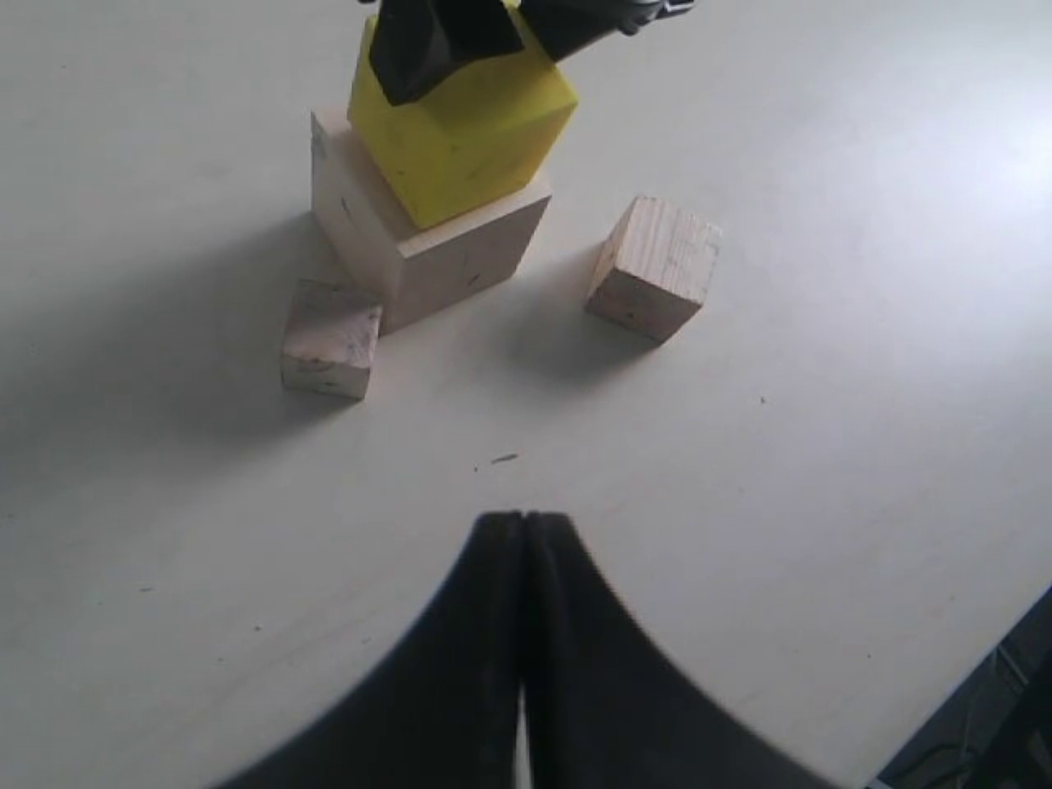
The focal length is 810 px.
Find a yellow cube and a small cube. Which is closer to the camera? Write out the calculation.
Yellow cube: at (457, 148), depth ≈ 29.6 cm
Small cube: at (334, 319), depth ≈ 35.9 cm
Comparison: 29.6 < 35.9
Closer: yellow cube
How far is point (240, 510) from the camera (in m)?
0.357
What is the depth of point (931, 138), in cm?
55.3
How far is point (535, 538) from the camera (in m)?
0.106
